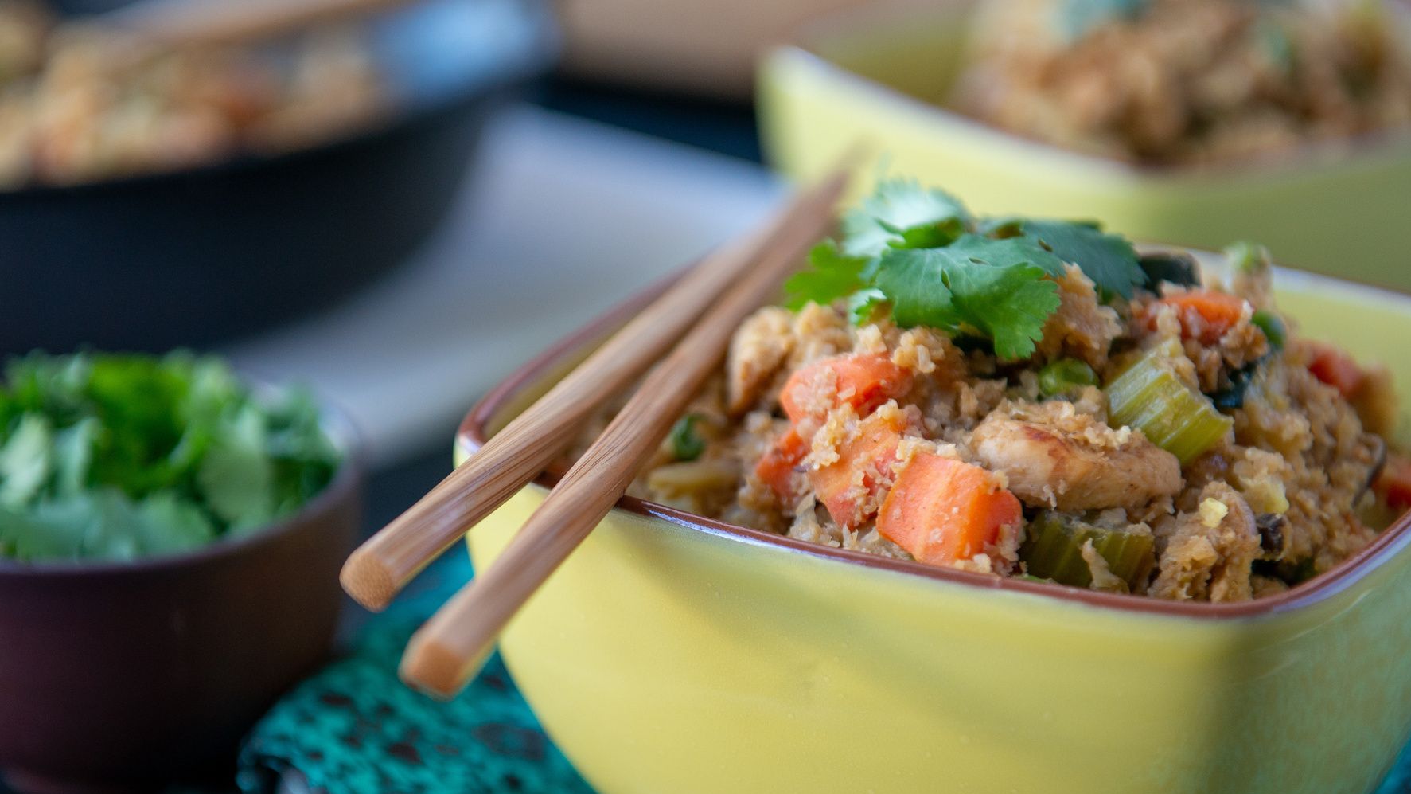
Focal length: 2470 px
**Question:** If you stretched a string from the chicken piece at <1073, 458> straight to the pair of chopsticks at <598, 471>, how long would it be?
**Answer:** 0.065 m

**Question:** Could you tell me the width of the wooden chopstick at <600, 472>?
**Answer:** 0.007 m

